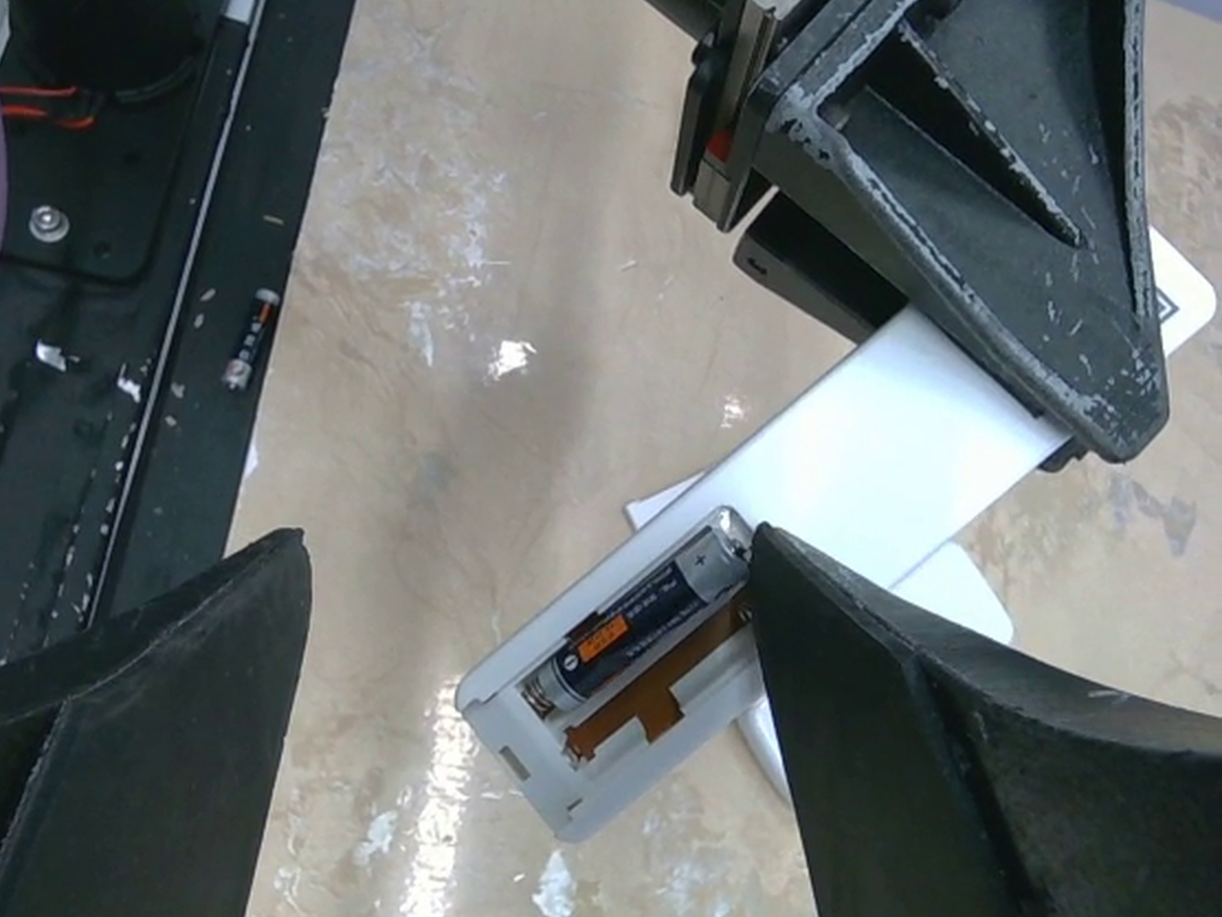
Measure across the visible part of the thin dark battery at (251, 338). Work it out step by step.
Real span ~ 4.3 cm
Endpoints: (232, 387), (271, 291)
Span in the image = sqrt((271 - 232)**2 + (387 - 291)**2) = 104 px
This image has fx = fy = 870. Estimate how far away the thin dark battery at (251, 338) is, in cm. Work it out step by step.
Depth = focal length * real span / span in the image = 870 * 4.3 / 104 = 36.0 cm
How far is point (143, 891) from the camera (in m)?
0.08
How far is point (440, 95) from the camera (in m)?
0.39
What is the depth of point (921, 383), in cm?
14.9
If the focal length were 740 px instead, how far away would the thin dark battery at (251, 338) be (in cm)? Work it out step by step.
Depth = focal length * real span / span in the image = 740 * 4.3 / 104 = 30.6 cm
